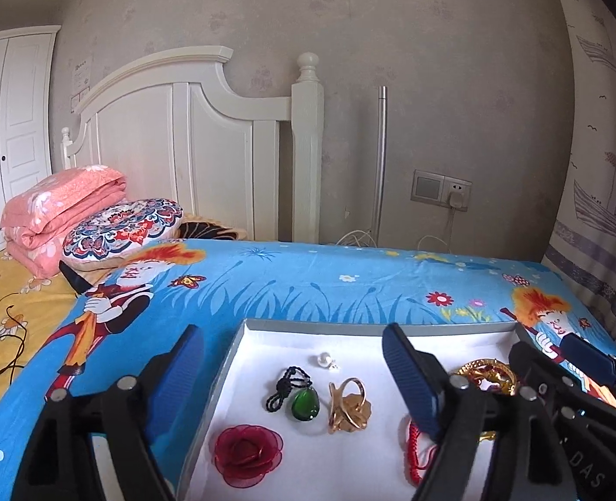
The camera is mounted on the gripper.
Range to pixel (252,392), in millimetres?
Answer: 185 mm
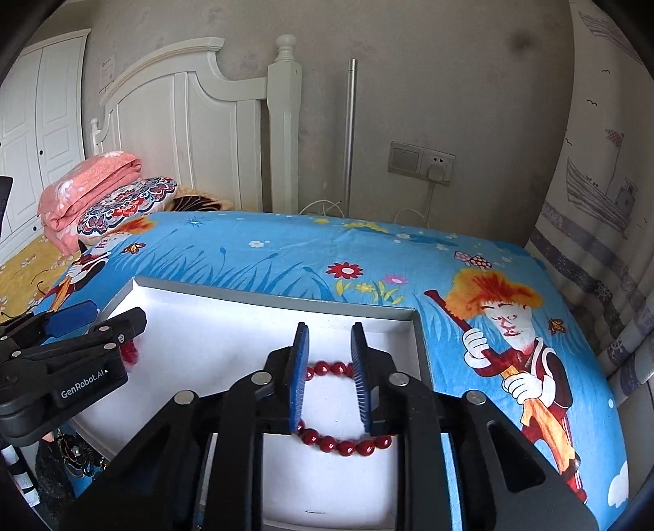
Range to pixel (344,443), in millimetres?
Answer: 132 mm
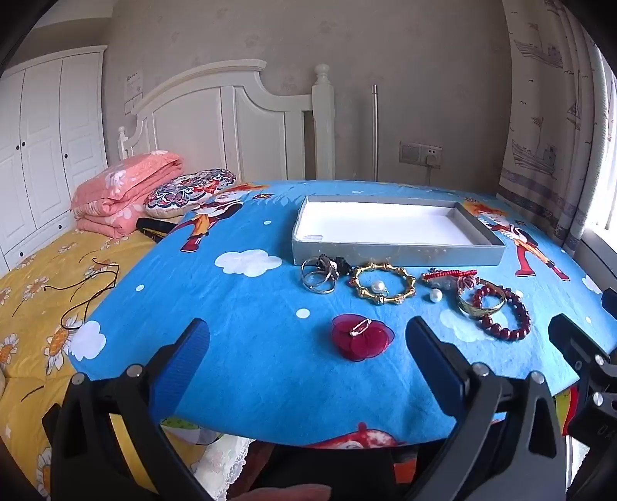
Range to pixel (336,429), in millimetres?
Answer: 123 mm
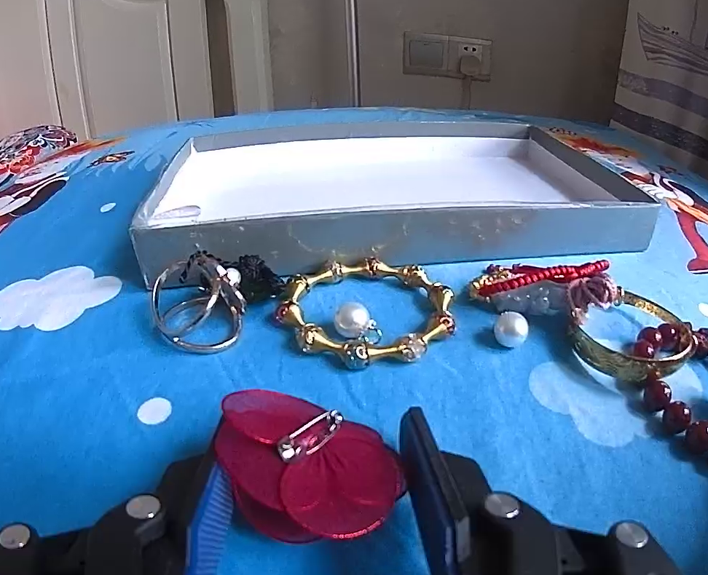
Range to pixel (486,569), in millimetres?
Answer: 64 mm
